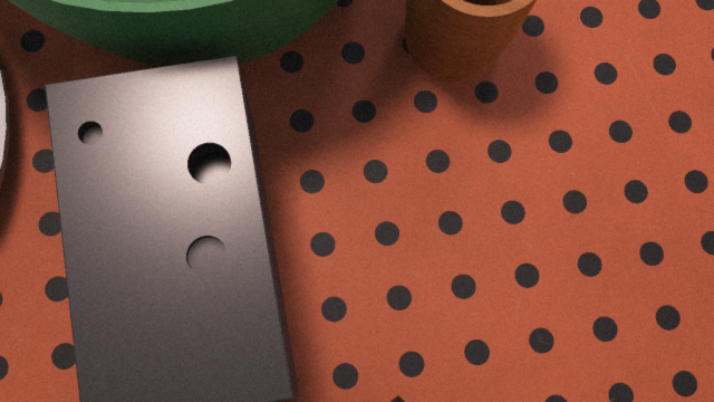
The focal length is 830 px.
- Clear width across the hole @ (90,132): 0.8 cm
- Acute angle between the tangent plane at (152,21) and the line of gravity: 4°
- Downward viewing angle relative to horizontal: 77°
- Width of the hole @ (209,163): 1.4 cm
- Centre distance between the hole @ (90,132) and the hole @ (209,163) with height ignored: 4.0 cm
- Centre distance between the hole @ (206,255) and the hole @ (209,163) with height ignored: 3.0 cm
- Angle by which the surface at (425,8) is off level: 90°
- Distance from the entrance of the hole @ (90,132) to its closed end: 0.6 cm
